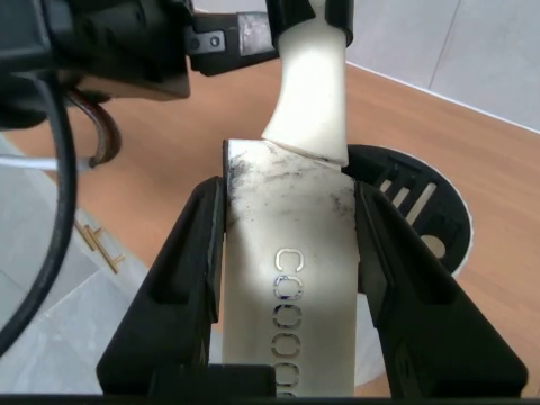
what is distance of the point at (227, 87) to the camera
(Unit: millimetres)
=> About 808 mm.
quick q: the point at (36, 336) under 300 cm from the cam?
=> Yes.
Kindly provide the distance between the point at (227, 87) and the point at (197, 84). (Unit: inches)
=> About 2.8 in.
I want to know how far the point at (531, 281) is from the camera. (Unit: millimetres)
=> About 470 mm.
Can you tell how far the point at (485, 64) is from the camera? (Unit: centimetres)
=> About 61.1 cm.
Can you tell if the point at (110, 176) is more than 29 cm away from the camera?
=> Yes.
